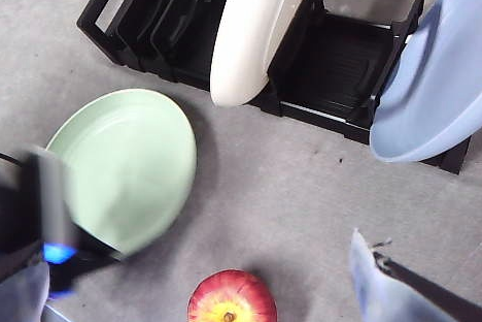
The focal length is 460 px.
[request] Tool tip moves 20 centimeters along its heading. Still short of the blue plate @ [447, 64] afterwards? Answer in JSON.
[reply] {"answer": true}
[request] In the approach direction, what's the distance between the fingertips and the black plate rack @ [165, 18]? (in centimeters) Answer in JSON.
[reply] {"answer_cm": 38}
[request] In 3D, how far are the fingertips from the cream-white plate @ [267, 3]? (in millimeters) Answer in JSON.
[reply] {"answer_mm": 232}
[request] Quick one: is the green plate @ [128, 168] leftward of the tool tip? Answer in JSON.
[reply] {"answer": true}
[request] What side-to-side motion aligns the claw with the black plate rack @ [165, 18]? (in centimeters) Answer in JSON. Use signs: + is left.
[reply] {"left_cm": 4}
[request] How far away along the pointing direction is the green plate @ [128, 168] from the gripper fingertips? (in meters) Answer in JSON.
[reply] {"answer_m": 0.36}
